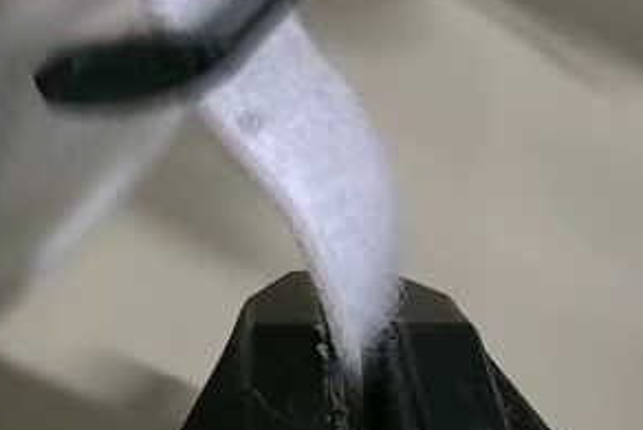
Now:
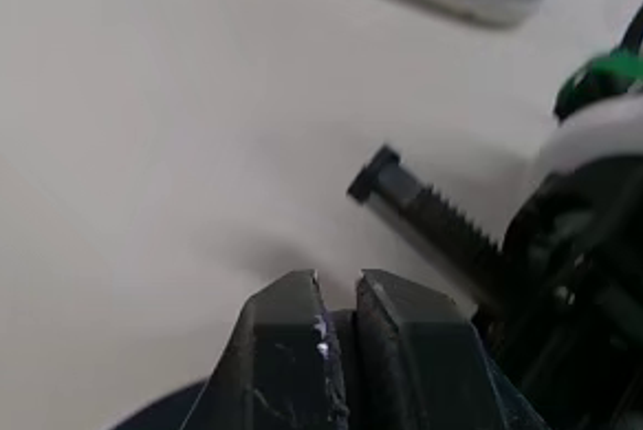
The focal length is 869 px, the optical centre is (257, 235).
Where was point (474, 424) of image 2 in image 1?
on the gripper
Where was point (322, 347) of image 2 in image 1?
on the gripper
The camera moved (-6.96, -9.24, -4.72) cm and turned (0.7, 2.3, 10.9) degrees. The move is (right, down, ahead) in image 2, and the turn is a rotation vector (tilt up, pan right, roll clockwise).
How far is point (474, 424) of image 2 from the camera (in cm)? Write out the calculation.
Same point in image 1: it moves with the camera, so can't triangulate
Depth by eye ≈ 6.8 cm
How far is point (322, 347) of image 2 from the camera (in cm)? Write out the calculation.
Same point in image 1: it moves with the camera, so can't triangulate
Depth by eye ≈ 7.6 cm
